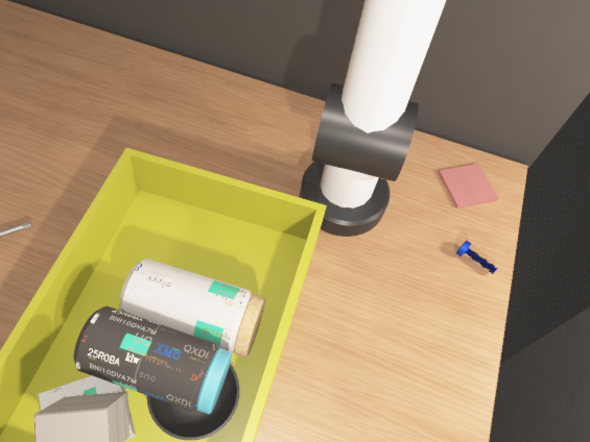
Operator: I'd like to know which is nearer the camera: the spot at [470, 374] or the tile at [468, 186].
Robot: The spot at [470, 374].
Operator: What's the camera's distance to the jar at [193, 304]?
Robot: 51.1 cm.
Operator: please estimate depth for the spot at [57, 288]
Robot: 52.3 cm.
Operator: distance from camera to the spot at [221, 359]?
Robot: 46.9 cm.
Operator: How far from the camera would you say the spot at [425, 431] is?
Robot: 53.9 cm.
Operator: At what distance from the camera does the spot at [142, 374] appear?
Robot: 45.2 cm.
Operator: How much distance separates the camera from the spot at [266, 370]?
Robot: 48.2 cm.
